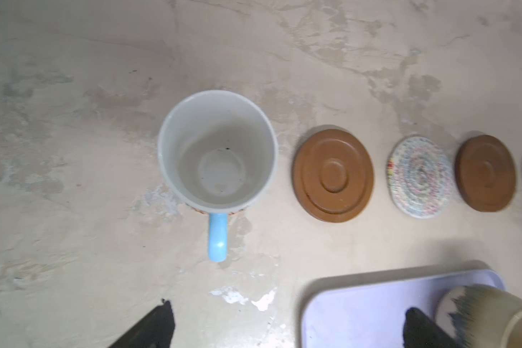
end effector lateral offset to the beige mug at column 505, row 332	Right 20.6 centimeters.
required vertical fingertip shift to the beige mug at column 505, row 332, wrist frame	Down 13.3 centimeters.
left/right shift for the brown wooden coaster at column 333, row 165	Right 5.4 centimeters.
the beige mug at column 505, row 332 depth estimate	23.0 centimeters.
forward distance from the jaw tips along the tool axis to the brown wooden coaster at column 333, row 165	21.5 centimeters.
